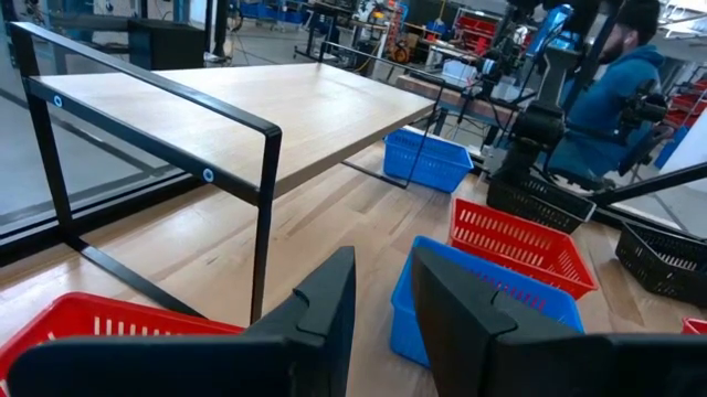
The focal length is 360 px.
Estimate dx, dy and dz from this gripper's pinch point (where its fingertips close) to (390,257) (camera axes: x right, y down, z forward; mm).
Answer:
(30, 45, 305)

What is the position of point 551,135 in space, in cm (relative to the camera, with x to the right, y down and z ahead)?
(35.6, -12.2, 64.7)

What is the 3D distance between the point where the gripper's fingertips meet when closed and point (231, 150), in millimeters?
143

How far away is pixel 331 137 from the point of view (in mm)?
280

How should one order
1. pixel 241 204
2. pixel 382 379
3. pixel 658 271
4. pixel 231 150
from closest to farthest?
pixel 231 150
pixel 382 379
pixel 241 204
pixel 658 271

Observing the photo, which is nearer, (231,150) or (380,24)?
(231,150)

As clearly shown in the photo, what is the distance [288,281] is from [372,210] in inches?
7.63

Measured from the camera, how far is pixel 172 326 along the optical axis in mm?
204

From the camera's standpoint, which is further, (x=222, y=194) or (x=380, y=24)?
(x=380, y=24)

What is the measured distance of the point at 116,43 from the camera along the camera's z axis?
203.4cm

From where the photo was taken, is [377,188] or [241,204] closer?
[241,204]

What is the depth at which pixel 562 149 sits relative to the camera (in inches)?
26.99

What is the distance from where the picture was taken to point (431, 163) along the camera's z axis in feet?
1.961

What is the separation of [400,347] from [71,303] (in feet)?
0.741

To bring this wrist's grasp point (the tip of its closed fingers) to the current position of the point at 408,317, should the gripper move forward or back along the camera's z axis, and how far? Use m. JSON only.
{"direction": "forward", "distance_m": 0.158}

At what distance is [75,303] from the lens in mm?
201

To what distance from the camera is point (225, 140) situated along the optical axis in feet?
0.737

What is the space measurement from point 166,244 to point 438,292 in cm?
32.9

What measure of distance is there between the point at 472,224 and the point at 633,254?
0.268 m

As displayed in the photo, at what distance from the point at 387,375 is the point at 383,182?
35.6 cm

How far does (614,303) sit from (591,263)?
89 millimetres

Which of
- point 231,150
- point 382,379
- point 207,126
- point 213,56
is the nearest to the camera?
point 231,150

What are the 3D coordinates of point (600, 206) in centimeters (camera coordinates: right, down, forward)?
(46.5, 0.9, 67.5)

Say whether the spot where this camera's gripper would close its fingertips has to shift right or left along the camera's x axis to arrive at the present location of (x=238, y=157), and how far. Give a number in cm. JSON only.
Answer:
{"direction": "left", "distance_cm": 7.9}

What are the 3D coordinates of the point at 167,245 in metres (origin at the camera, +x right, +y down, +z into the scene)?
(-0.182, 0.042, 0.342)

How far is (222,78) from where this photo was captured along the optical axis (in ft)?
1.138

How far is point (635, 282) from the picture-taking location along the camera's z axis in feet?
1.661
